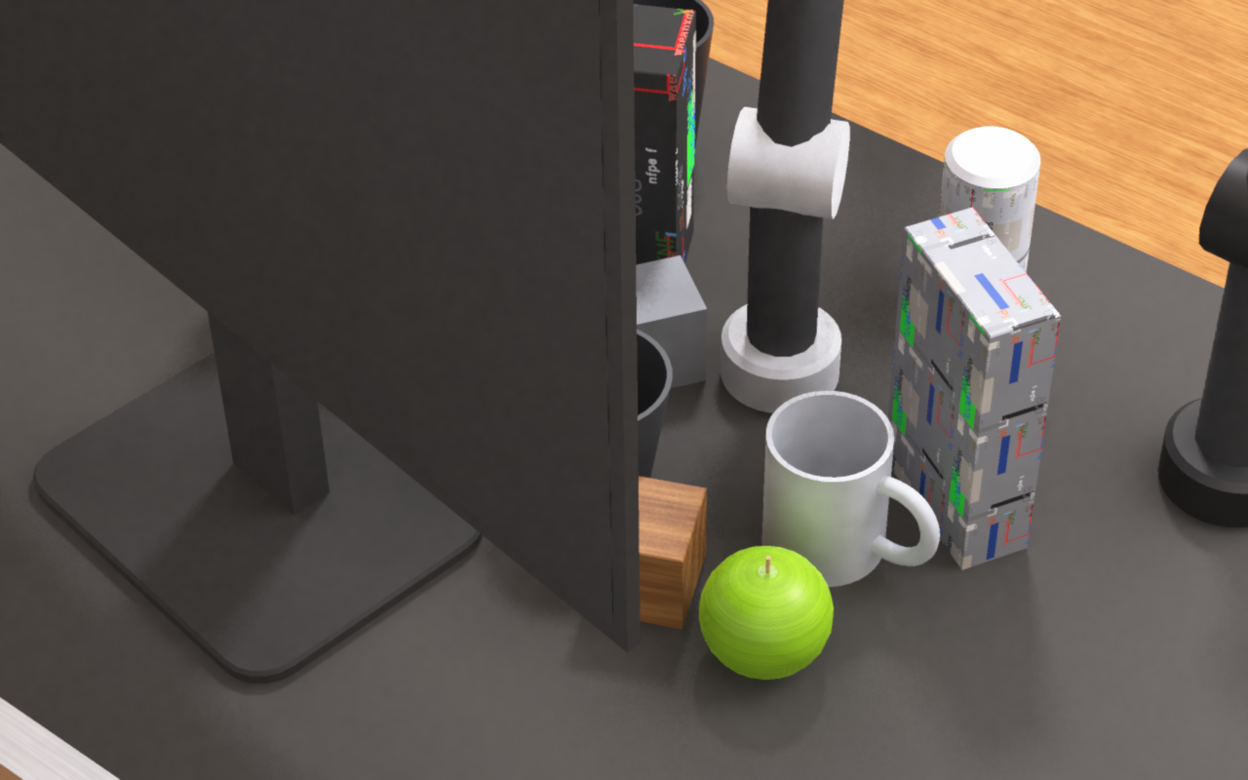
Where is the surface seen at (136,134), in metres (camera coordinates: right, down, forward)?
(-0.244, -0.128, 1.285)

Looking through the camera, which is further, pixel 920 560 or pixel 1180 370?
pixel 1180 370

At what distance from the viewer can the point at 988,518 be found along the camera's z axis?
1365 mm

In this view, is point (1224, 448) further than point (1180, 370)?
No

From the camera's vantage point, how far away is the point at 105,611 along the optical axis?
54.07 inches

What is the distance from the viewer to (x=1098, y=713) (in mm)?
1317

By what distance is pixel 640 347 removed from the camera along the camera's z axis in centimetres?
140.6

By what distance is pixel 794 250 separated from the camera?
140.1 centimetres

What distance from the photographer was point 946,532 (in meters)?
1.39

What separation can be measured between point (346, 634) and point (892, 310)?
39.8 centimetres

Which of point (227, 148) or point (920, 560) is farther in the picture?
point (920, 560)

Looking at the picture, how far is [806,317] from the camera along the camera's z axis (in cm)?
144.2

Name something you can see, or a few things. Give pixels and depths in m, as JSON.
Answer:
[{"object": "monitor", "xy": [359, 280], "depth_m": 1.178}]

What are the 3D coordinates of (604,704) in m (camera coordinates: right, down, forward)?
(-0.010, 0.162, 1.325)

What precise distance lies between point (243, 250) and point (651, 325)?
281mm

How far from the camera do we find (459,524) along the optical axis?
4.601ft

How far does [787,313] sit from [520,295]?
386mm

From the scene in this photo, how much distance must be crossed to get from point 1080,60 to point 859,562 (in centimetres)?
166.9
